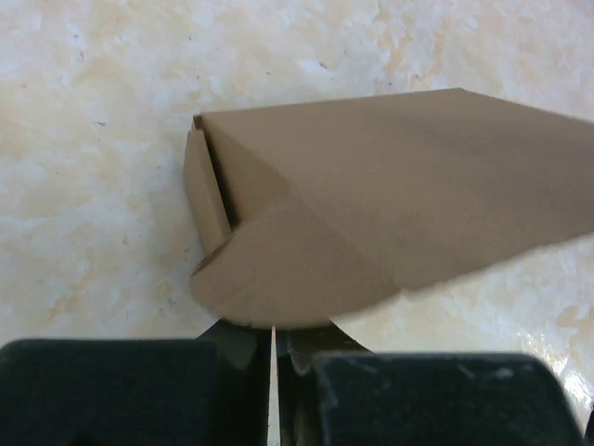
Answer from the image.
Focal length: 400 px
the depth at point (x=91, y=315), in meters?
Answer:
0.185 m.
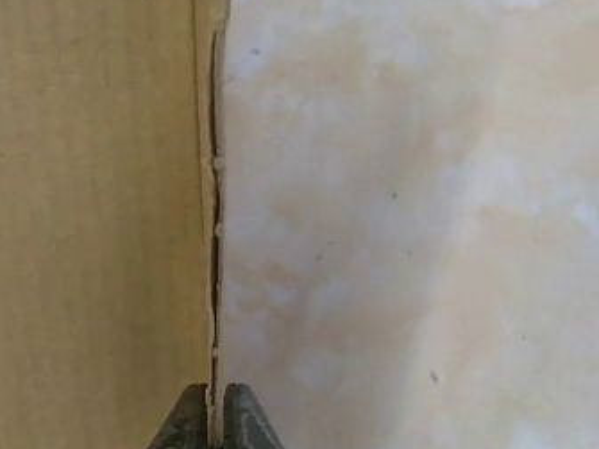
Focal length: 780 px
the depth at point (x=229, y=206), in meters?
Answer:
0.242 m.
